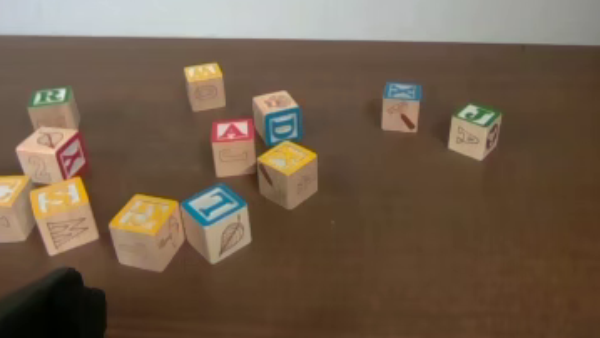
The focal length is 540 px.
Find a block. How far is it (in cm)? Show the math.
Pixel: (146, 225)
Opposite edges: (109, 224), (184, 239)
Apparent span = √((184 − 109)² + (239 − 224)²) = 76 px
True span ≈ 4.5 cm
Depth = focal length × true span / apparent span = 540 × 4.5 / 76 = 32.0 cm
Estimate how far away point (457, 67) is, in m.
0.581
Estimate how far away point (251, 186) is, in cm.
39.8
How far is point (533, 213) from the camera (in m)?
0.376
